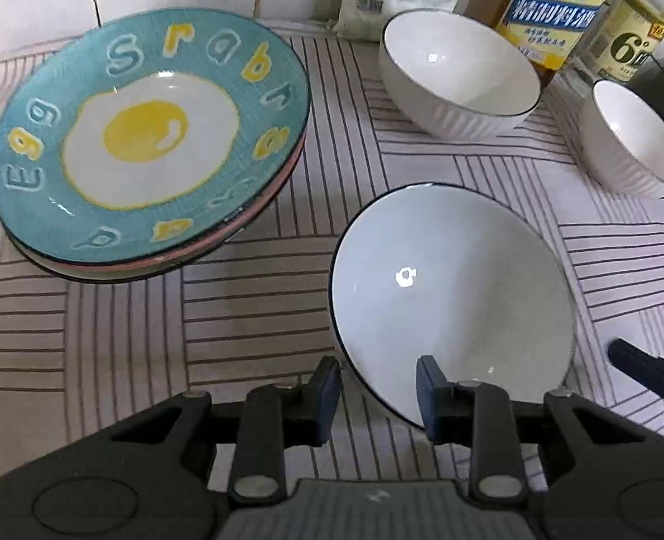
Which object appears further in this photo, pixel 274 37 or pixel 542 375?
pixel 274 37

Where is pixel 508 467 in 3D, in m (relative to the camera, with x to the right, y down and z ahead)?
(0.030, 0.034, 0.062)

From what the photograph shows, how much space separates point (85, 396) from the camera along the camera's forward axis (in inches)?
7.01

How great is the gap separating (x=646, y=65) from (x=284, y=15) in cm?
49.5

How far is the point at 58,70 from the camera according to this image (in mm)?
217

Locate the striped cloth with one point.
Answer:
[202,326]

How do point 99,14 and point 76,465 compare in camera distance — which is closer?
point 76,465

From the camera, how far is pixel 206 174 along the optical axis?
221 millimetres

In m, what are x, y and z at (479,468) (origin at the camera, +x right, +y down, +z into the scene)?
(0.025, 0.034, 0.063)

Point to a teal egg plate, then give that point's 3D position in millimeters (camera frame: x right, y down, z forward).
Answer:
(147, 142), at (-112, -75, 225)

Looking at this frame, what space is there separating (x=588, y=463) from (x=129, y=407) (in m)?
0.19

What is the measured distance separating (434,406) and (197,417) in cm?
5.7

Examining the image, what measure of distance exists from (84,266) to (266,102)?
0.14m

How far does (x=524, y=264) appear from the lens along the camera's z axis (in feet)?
0.61

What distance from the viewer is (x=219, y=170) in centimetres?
22.2

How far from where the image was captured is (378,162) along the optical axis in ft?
0.88

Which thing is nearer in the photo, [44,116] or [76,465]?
[76,465]

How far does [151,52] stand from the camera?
9.82 inches

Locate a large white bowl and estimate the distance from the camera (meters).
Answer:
[455, 292], 0.197 meters

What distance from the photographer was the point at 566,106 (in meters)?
0.35
